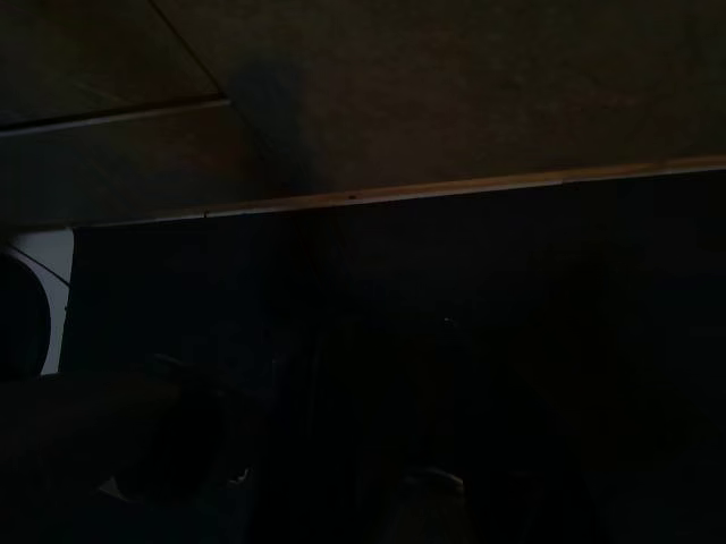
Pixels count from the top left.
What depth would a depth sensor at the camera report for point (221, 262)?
The camera is 28.7 inches from point (221, 262).
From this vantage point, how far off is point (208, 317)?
That's 28.3 inches.
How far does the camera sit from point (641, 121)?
Roughly 18.7 inches from the viewpoint.
